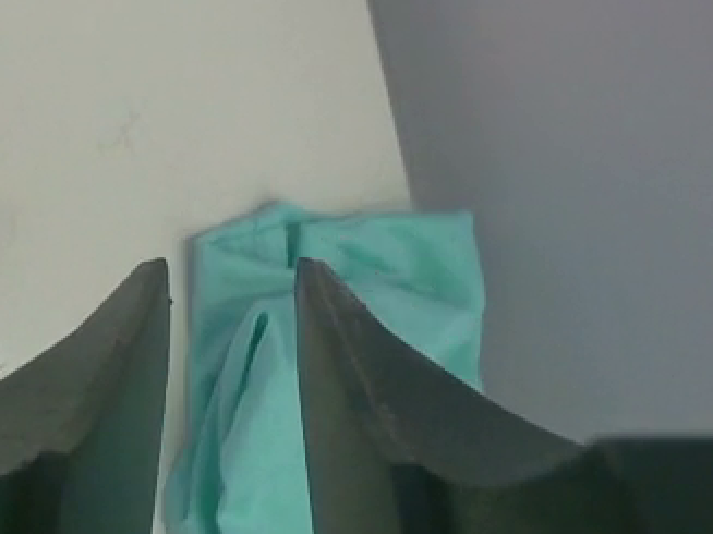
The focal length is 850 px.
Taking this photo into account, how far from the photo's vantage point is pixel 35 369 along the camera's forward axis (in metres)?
0.09

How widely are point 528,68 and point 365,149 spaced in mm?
112

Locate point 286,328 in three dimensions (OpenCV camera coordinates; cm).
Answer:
(-3.3, 2.8, 40.3)

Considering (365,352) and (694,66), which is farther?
(694,66)

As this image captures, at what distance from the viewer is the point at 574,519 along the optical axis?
40 millimetres

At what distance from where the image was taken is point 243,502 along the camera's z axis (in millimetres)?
391

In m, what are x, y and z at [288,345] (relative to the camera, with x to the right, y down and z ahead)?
(-0.032, 0.036, 0.398)

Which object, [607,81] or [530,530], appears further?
[607,81]

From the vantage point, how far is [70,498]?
0.07 meters

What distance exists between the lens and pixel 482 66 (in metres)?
0.55

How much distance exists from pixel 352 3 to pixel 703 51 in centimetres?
20.5

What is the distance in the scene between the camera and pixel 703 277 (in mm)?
488

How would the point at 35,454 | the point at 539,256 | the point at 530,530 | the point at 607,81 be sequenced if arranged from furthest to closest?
1. the point at 539,256
2. the point at 607,81
3. the point at 35,454
4. the point at 530,530

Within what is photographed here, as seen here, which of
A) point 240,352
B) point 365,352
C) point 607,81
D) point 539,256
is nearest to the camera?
point 365,352

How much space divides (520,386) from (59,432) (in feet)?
1.73

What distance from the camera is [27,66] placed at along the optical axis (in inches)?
14.94

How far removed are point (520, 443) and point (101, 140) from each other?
0.36m

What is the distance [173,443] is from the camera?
0.42m

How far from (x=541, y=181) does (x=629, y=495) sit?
52.1 cm

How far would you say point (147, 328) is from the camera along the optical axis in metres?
0.11

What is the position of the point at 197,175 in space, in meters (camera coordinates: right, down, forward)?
(-0.084, -0.048, 0.441)

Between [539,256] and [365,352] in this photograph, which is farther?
[539,256]

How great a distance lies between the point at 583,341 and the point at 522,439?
48.1 centimetres
